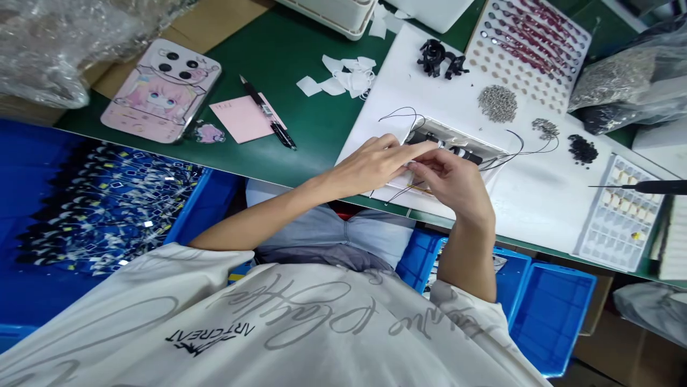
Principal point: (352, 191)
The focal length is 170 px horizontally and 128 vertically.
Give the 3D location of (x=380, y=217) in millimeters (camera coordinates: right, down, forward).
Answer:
(95, 116, 566)

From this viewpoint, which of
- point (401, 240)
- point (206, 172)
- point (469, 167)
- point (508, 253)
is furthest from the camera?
point (508, 253)

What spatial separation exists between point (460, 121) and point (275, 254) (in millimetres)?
519

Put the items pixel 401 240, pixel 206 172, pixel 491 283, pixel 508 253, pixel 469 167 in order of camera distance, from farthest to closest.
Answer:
pixel 508 253 > pixel 401 240 > pixel 206 172 > pixel 491 283 > pixel 469 167

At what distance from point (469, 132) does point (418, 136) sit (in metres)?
0.132

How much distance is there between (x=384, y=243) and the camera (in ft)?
1.616

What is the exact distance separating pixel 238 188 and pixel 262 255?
0.303 m

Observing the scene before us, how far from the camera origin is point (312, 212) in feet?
1.502

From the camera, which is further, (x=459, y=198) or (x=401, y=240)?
(x=401, y=240)

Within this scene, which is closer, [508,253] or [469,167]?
[469,167]

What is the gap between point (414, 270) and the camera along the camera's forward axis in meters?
0.559

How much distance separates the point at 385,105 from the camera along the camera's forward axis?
0.915 feet

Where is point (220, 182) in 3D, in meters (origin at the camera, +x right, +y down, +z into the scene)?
(-0.337, -0.029, 0.430)

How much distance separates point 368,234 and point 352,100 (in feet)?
1.397

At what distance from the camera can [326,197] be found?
227mm

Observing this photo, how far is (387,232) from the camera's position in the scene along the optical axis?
52.6 centimetres

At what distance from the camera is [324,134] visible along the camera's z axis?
26.9 centimetres

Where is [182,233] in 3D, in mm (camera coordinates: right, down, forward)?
(-373, 121, 368)

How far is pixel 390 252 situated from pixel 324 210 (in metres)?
0.250

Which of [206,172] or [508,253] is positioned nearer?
[206,172]

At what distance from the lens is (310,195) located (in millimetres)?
226

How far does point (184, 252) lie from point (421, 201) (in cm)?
37.4

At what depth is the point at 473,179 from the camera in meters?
0.203
